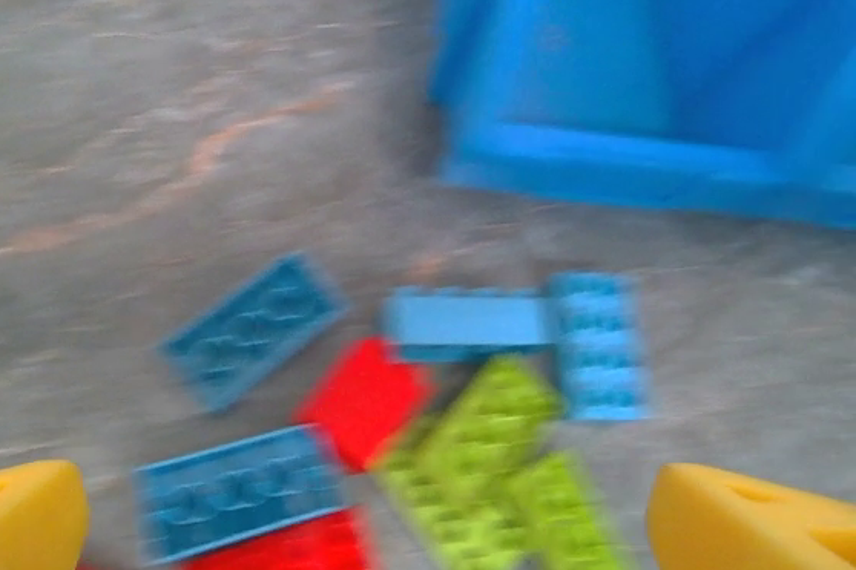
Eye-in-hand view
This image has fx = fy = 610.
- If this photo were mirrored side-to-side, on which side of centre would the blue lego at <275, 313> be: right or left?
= right
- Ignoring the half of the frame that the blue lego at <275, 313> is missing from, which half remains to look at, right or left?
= left
